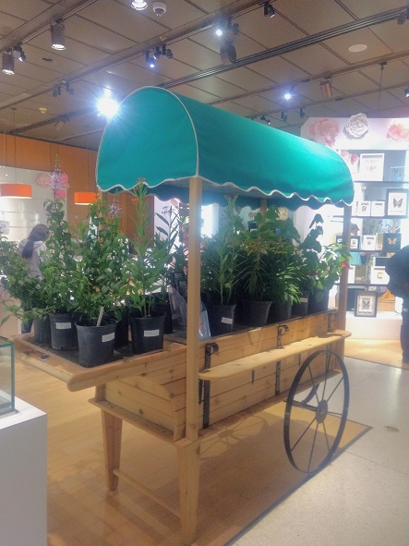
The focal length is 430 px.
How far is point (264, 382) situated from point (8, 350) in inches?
59.4

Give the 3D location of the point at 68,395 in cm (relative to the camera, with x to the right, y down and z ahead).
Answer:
(-125, 113, 399)

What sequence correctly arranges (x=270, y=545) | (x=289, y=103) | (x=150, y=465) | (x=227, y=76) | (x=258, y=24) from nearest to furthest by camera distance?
(x=270, y=545) → (x=150, y=465) → (x=258, y=24) → (x=227, y=76) → (x=289, y=103)

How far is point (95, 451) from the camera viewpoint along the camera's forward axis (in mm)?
3032

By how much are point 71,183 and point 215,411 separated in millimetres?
9116

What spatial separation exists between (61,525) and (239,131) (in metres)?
2.24

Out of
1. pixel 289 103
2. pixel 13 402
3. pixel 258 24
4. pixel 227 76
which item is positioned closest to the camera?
pixel 13 402

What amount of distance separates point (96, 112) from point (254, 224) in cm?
558

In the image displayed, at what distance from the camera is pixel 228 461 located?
2929mm

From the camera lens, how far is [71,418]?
3518 mm

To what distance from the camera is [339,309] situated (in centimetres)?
335

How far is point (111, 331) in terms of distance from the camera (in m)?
1.83

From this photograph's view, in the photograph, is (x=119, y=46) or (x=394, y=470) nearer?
(x=394, y=470)

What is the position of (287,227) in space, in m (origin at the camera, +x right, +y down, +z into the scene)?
(0.55, -0.30, 2.88)

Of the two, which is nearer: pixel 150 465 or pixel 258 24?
pixel 150 465

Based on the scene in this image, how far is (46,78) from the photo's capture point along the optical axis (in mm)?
6322

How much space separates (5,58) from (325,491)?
5466mm

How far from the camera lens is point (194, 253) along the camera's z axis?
2.00m

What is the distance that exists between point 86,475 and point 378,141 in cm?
559

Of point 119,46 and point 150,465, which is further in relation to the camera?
point 119,46

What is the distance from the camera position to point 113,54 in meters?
5.35

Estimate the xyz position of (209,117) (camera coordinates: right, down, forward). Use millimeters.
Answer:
(22, -734, 2059)

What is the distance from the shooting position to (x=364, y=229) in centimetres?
647
